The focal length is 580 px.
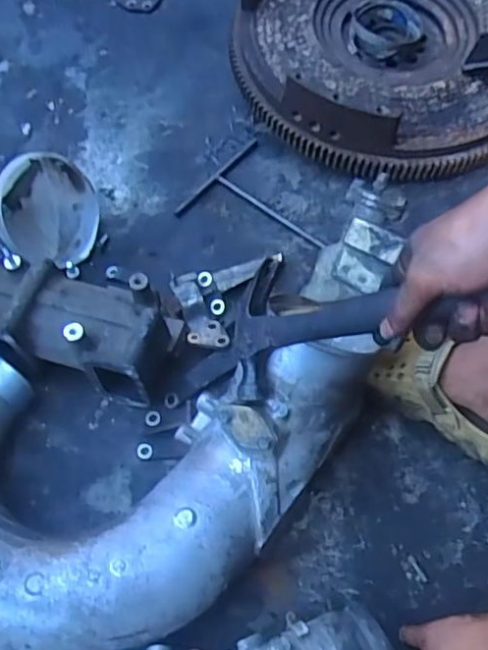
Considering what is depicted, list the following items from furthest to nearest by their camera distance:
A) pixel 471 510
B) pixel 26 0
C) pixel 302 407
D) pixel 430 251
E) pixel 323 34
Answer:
pixel 26 0, pixel 323 34, pixel 471 510, pixel 302 407, pixel 430 251

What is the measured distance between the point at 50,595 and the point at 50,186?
1.851 ft

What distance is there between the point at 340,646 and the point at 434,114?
707mm

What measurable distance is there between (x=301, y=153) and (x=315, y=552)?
556 mm

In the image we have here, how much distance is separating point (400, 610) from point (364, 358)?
0.292 meters

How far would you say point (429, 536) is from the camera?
64.2 centimetres

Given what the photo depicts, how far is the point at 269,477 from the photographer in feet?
1.843

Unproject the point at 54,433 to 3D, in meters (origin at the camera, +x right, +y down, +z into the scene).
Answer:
(-0.241, 0.139, 0.715)

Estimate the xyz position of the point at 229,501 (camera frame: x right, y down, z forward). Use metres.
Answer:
(-0.014, 0.173, 0.546)

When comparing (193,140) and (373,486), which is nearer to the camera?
(373,486)

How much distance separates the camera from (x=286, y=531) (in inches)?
25.65

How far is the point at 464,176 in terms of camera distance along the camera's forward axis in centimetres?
86.5

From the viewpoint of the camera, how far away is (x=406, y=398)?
0.669 metres

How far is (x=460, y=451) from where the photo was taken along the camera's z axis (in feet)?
2.234

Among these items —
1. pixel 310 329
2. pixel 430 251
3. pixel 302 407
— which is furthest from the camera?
pixel 302 407

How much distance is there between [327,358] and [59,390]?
0.381m

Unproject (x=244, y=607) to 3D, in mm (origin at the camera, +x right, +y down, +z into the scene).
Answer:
(0, 315, 607)

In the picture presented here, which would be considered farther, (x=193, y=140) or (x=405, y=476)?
(x=193, y=140)

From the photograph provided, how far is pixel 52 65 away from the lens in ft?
3.259

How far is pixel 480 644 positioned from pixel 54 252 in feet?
2.321

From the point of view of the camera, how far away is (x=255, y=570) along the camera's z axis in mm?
621

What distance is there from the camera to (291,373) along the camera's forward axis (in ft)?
1.787

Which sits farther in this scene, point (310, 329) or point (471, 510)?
point (471, 510)
